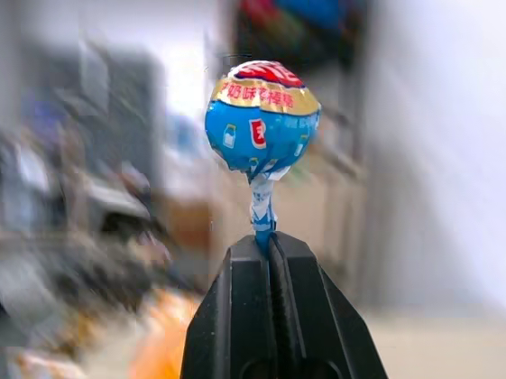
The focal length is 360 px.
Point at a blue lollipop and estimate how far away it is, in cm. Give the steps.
Position in the image: (262, 114)
Edge pixels: (205, 130), (292, 166)
Size in pixels = sqrt((292 - 205)**2 + (166 - 130)**2) = 94 px
Physical size ~ 2.7 cm
Distance from the camera = focal length * physical size / size in pixels = 360 * 2.7 / 94 = 10.3 cm
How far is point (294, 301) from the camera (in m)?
0.07
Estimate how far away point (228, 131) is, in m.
0.10
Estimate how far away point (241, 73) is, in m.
0.11
